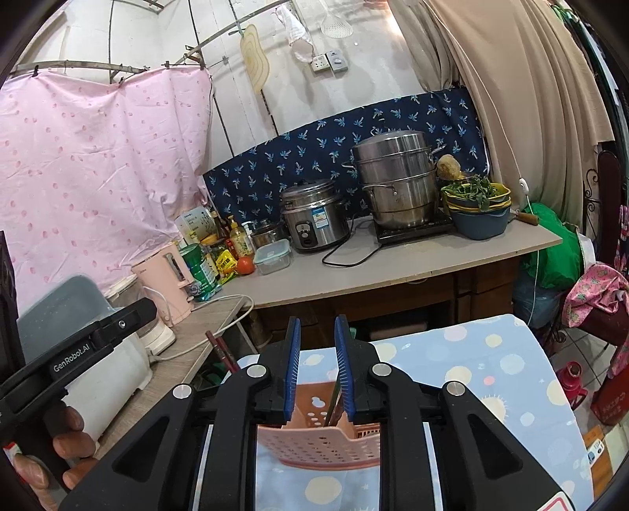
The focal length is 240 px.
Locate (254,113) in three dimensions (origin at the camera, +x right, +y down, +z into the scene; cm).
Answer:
(-33.1, -81.7, 110.9)

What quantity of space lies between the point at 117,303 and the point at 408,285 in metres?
0.872

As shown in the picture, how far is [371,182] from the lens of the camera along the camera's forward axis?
2.550 feet

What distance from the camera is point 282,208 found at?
3.183 feet

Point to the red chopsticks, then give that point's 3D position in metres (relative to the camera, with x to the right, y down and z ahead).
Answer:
[222, 348], at (-0.117, 0.106, 0.278)

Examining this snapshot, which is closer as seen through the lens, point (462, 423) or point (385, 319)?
point (462, 423)

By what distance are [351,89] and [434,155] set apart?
0.532 metres

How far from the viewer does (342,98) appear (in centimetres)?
101.9

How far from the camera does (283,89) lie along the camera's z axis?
40.67 inches

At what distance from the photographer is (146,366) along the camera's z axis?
44.6cm

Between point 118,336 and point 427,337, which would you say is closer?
point 118,336

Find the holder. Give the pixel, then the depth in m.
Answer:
(319, 436), 0.209 m

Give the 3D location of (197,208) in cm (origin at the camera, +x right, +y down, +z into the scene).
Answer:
(-63.9, -29.8, 118.2)

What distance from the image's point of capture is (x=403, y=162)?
691 millimetres

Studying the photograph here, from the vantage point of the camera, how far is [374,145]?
70.5 cm

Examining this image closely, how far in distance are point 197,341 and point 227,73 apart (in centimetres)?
137.6

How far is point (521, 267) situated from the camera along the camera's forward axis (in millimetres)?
684

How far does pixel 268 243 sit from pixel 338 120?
66.7cm

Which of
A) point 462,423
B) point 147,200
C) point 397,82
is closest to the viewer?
point 462,423
